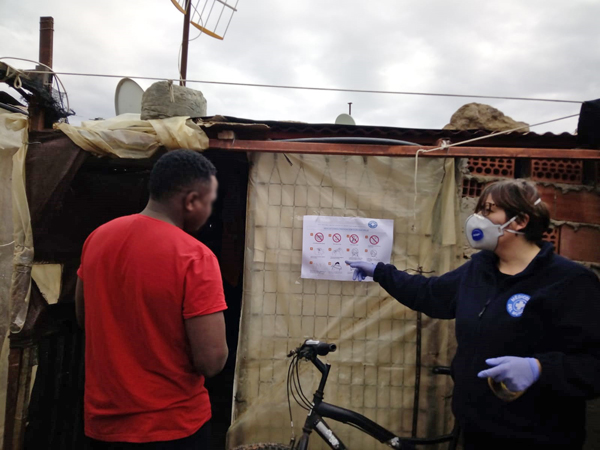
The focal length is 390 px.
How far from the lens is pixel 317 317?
3441 mm

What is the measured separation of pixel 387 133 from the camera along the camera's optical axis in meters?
3.82

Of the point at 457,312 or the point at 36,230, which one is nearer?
the point at 457,312

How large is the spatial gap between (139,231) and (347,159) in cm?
221

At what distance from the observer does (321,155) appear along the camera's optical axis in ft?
11.4

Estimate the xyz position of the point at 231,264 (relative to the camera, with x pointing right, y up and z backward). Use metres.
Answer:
(-0.90, -0.52, -5.11)

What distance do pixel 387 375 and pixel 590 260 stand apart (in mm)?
2222

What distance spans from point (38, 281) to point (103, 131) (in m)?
1.38

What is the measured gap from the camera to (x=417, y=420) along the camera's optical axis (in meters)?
3.34

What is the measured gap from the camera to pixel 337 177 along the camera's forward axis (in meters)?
3.48

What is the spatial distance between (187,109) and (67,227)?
170 centimetres

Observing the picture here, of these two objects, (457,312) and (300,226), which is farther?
(300,226)

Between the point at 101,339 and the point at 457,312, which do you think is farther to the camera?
the point at 457,312

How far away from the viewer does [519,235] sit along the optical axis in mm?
2113

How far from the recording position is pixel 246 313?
3.43 m

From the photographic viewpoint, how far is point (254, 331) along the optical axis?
3432 millimetres

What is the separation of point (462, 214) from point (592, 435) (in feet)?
7.64

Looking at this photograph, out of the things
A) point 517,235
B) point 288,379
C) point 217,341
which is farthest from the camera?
point 288,379

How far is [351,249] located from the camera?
3.39 metres

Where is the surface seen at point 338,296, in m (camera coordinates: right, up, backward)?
(0.34, -0.63, -3.45)

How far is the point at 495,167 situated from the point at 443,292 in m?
1.83

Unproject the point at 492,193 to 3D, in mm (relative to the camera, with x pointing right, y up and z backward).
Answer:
(1102, 180, -2221)

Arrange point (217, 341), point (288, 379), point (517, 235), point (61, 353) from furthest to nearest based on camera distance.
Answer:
point (61, 353) > point (288, 379) > point (517, 235) > point (217, 341)
